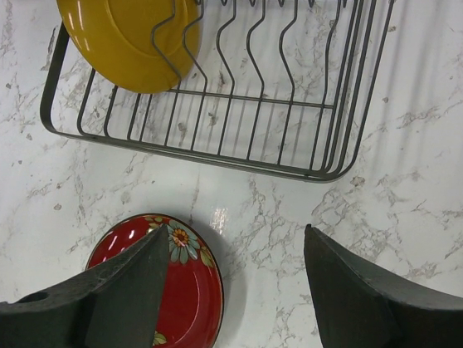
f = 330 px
**Question:** Suppose the arm on whichever side of the frame is closer handles the yellow plate at (109, 23). Is that the right-side arm?
**Answer:** no

**Question:** Which side of the image, right or left, is nearer to the yellow plate at (109, 23)?
**Answer:** left

